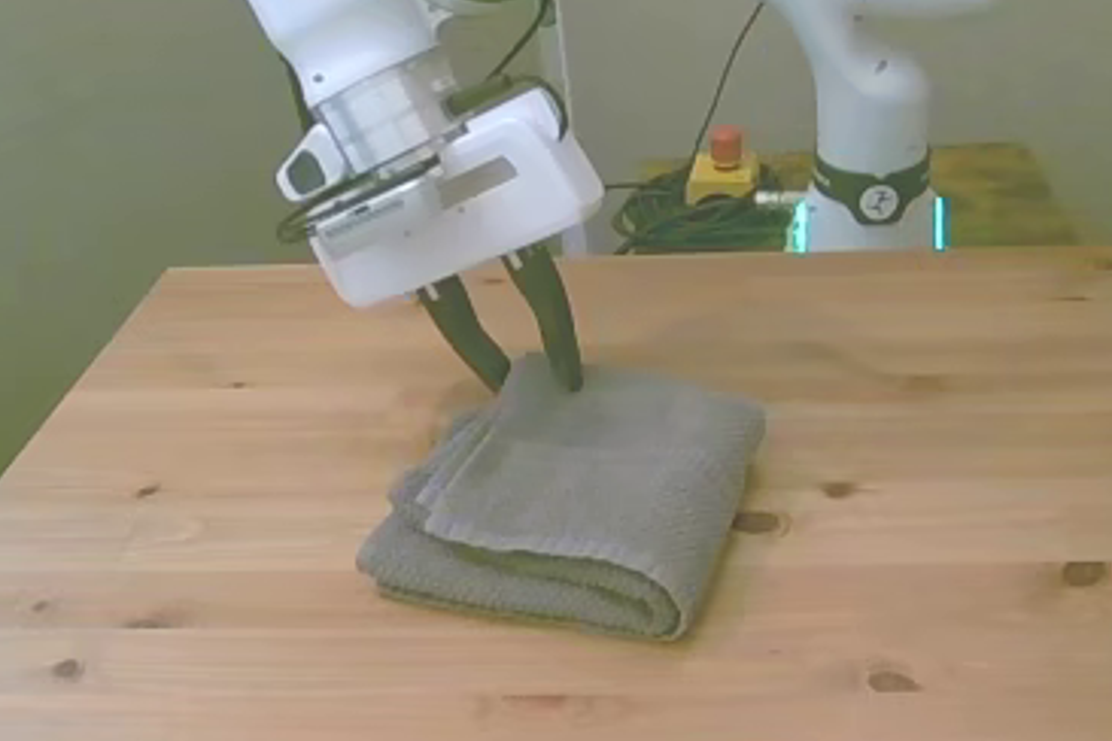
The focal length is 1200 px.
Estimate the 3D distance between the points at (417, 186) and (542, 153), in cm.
9.3
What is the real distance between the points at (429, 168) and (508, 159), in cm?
5.2
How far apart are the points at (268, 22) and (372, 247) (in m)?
0.148
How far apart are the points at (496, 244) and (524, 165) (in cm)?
5.8
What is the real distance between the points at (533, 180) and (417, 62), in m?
0.095
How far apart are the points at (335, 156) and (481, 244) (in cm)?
9.8
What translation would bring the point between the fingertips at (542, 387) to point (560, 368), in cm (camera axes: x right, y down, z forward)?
1.5, -1.2, -2.7
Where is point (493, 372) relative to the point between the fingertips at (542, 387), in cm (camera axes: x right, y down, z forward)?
-3.2, -1.0, 0.3
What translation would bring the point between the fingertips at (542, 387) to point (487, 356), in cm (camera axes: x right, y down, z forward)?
-3.6, -2.0, 0.1
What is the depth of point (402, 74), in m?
0.682
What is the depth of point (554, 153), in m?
0.683
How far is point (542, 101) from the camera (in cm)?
68.2
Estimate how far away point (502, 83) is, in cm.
68.2
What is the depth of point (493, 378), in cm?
78.2
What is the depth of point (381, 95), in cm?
67.9
